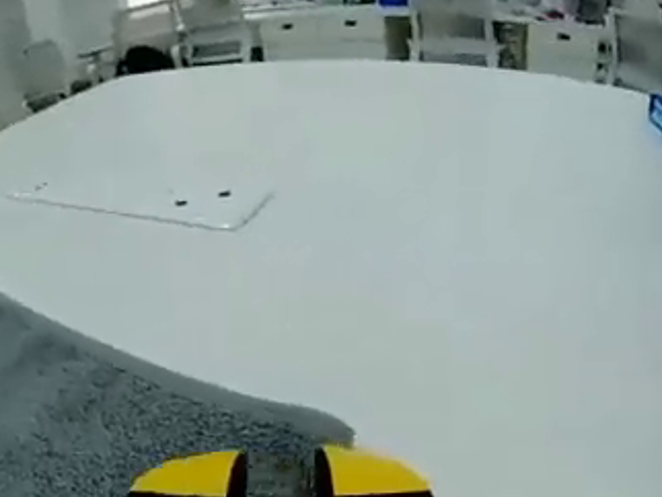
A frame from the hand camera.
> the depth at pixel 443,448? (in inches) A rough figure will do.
It's about 6in away.
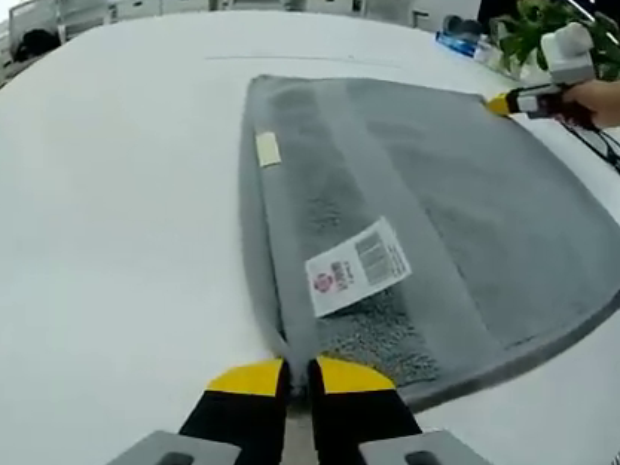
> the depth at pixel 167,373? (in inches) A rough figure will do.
It's about 5in away.
